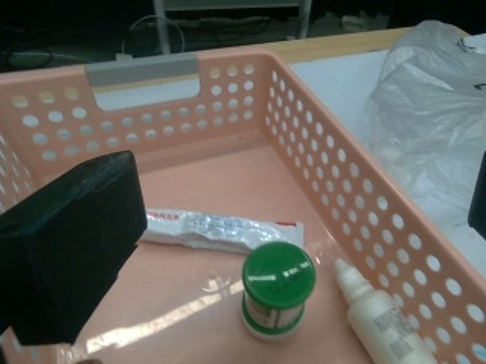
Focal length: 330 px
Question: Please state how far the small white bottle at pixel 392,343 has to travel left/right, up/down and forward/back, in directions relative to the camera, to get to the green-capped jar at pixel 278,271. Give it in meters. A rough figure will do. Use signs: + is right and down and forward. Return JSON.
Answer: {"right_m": -0.06, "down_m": -0.04, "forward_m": -0.01}

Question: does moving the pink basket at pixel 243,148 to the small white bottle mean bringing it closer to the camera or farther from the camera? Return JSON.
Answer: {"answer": "closer"}

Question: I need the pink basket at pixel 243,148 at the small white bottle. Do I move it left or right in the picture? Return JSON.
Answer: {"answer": "right"}

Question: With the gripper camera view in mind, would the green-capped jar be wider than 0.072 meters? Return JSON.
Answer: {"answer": false}

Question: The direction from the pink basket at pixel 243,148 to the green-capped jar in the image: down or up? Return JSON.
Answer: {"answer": "down"}

